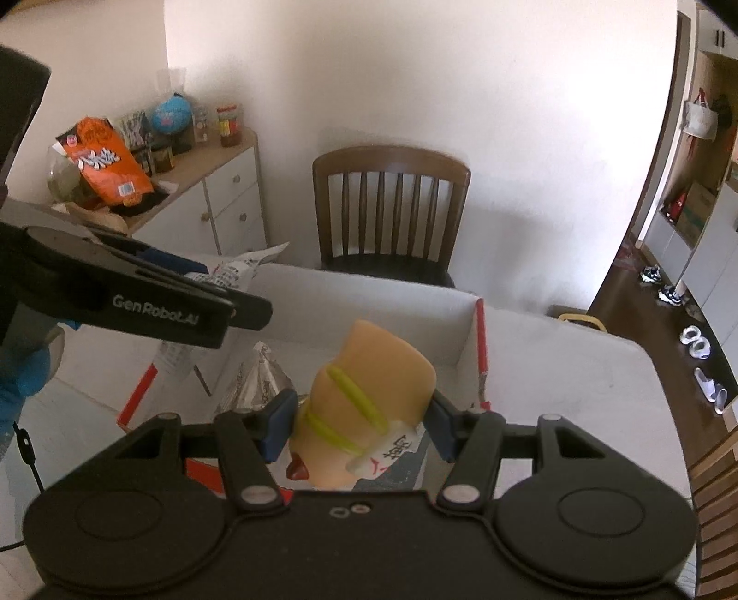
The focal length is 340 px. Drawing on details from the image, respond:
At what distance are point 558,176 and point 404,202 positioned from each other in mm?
500

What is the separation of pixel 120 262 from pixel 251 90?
1.075m

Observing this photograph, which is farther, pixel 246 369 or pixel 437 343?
pixel 437 343

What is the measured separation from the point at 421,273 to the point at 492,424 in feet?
3.276

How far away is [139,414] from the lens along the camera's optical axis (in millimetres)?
225

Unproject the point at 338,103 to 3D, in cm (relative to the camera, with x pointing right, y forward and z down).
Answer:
(-6.9, 87.1, -61.6)

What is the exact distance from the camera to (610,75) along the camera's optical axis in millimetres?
588

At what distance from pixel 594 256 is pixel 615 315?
3.185 feet

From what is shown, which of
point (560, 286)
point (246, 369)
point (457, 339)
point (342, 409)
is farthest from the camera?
point (560, 286)

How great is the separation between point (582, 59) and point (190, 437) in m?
1.101

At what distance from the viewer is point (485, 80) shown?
73.3 cm

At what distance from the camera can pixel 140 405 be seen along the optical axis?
0.228 metres

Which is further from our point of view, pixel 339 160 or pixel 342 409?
pixel 339 160

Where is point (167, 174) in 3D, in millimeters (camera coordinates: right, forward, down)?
(-548, 795, -391)

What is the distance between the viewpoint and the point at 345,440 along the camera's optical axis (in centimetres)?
10.7

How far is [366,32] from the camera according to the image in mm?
704

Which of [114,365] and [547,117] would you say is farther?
[547,117]

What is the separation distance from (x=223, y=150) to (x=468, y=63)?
769 millimetres

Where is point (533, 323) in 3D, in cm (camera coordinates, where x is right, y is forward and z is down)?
(24.3, 44.3, 1.4)

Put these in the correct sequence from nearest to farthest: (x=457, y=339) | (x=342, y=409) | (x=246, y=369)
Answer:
(x=342, y=409), (x=246, y=369), (x=457, y=339)

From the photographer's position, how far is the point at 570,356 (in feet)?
1.311

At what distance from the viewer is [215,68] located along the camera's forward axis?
82.5cm

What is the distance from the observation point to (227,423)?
0.085m
